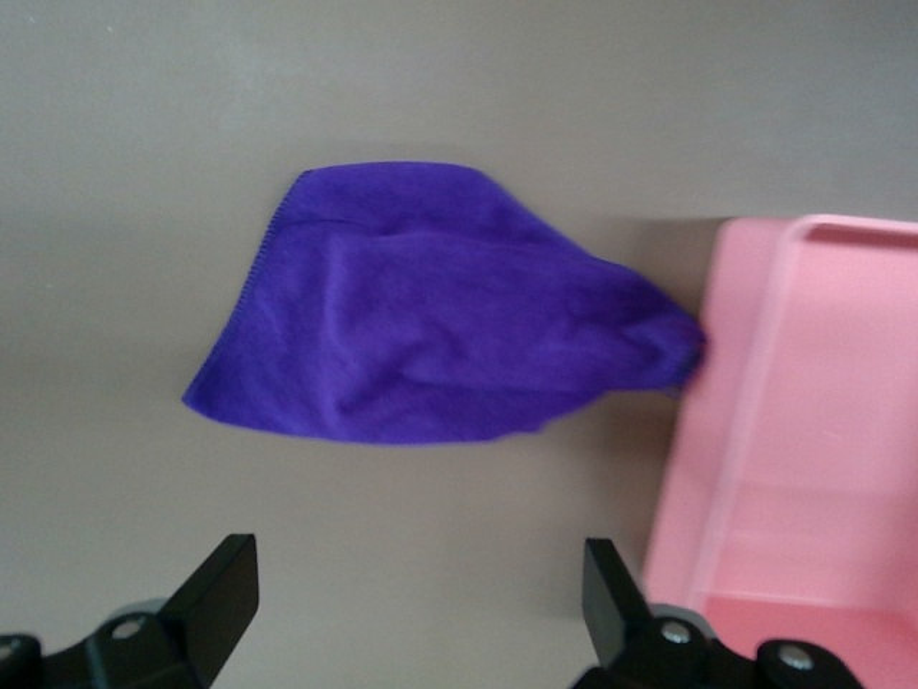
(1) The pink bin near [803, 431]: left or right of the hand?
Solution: right
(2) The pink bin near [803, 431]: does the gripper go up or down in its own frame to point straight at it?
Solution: down
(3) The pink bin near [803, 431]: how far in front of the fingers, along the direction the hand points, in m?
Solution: around 0.24 metres
